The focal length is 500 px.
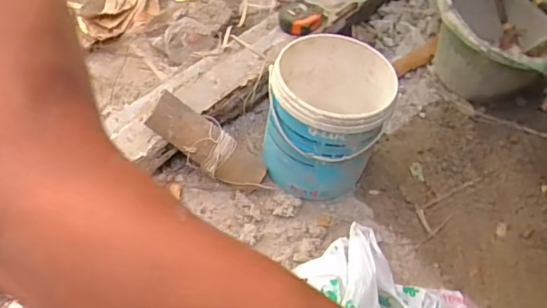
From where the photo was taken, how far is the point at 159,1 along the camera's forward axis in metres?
1.042

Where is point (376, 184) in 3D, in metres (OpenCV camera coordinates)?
(0.168, 0.050, 0.813)

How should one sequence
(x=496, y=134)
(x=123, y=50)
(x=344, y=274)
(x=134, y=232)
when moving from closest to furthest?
(x=134, y=232) → (x=344, y=274) → (x=496, y=134) → (x=123, y=50)

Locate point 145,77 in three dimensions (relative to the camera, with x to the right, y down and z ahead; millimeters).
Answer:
(-238, -142, 926)

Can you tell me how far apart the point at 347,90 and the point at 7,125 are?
711mm

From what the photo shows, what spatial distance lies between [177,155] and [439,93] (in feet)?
1.605

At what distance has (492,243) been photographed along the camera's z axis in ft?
2.404

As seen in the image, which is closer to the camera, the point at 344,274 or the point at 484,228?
the point at 344,274

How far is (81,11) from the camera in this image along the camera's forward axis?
1.023 meters

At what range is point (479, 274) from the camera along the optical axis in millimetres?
699

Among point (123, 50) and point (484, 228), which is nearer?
point (484, 228)

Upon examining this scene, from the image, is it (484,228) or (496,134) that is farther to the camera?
(496,134)

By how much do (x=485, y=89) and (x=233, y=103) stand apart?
435 millimetres

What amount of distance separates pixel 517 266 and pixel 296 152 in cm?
35.4

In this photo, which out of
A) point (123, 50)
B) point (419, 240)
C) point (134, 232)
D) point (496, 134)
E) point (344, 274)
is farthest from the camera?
point (123, 50)

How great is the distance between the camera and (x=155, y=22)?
995 millimetres

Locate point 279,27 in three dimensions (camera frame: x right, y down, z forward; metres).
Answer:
(0.011, -0.226, 0.892)

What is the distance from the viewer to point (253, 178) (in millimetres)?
765

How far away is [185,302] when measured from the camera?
0.122 m

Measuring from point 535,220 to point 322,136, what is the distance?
373 millimetres

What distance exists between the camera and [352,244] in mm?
635

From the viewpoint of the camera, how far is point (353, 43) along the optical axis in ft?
2.462

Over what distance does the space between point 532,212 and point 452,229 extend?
141mm
